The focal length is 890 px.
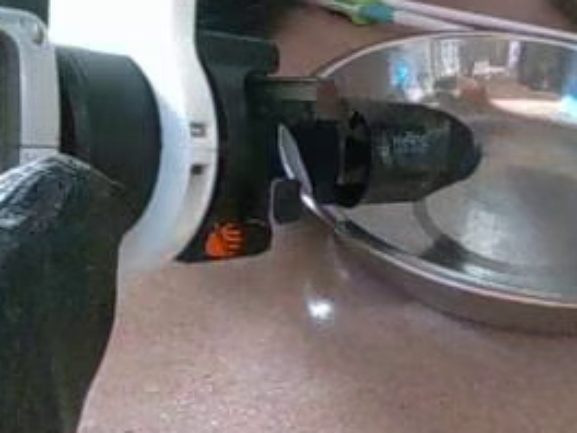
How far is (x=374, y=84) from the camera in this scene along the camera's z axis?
0.33 m

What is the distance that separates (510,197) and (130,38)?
155 mm

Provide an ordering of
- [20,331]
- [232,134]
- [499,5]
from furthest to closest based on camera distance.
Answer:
1. [499,5]
2. [232,134]
3. [20,331]

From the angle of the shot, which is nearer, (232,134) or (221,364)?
(232,134)

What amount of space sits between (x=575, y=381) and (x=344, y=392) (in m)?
0.07

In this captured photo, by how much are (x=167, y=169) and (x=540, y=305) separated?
108 mm

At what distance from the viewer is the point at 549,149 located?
32.1 cm

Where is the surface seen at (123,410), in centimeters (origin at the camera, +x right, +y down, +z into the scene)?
(-4.3, 5.0, 23.7)

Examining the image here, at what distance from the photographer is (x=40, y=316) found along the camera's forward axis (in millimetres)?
79

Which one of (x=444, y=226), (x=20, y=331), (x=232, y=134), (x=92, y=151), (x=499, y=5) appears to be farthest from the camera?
(x=499, y=5)

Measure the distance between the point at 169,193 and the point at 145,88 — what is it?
0.03m

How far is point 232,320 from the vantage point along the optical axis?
0.26 m

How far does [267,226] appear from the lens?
0.24 metres

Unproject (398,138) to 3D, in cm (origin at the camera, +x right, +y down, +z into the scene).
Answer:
(3.2, -2.3, 25.2)

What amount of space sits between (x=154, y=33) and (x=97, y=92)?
25 millimetres

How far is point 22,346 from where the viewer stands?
0.07m

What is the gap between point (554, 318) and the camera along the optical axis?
241 mm

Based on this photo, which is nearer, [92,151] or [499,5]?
[92,151]

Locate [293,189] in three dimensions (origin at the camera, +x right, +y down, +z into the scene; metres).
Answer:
(0.002, -0.008, 0.232)

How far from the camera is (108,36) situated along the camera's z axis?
21.5 centimetres

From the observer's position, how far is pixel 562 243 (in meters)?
0.29

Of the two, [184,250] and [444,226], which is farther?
[444,226]
